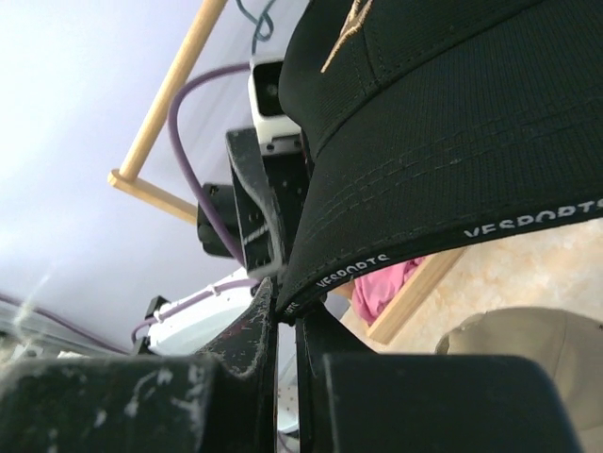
Query: Compute the depth of the spot at 262,204 in camera coordinates. Measure in cm.
Result: 21.6
Query: Note to self: check how much farther the spot at 75,293 is from the camera than the spot at 421,247. Measure in cm.
Result: 72.9
Query: What's the distance to the spot at 35,334 from the camera position, in cm?
Result: 79.9
Query: depth check: the spot at 501,68 beyond the spot at 553,150?
Result: Yes
Query: Say the depth of the spot at 540,174. Measure in cm.
Result: 7.1
Query: What's the length of the vector from the spot at 501,68 to the spot at 553,150, in cm?
Result: 3.3
Query: So how far is the spot at 421,247 from the spot at 75,293, in cm?
Result: 90.9
